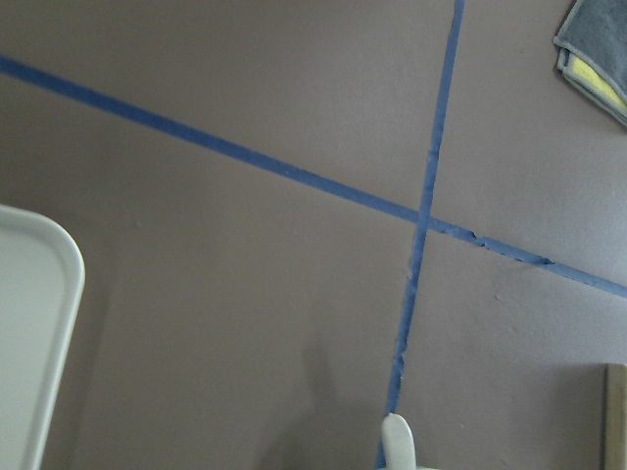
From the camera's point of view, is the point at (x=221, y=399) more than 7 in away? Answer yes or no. yes
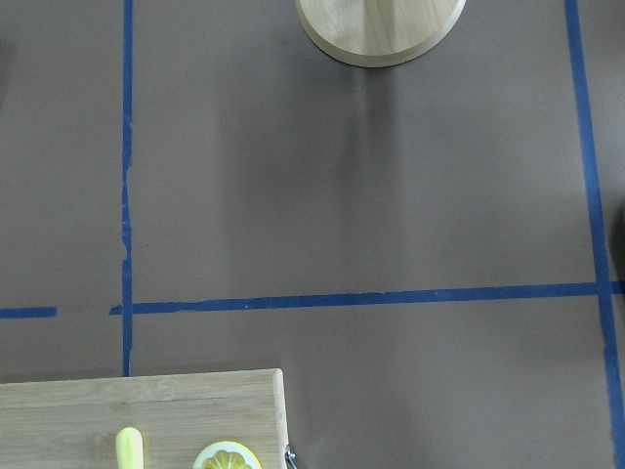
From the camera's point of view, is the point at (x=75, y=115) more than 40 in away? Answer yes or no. no
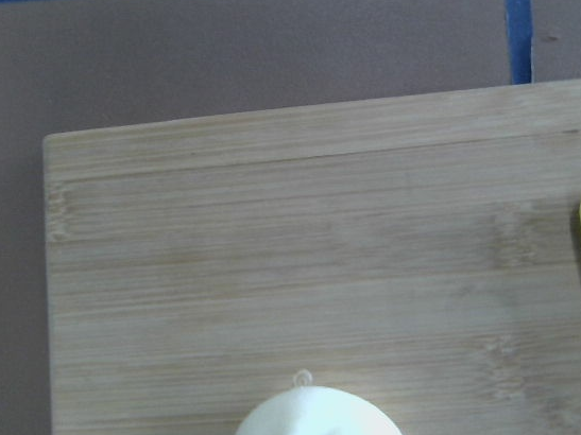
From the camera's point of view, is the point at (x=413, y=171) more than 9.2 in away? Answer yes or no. no
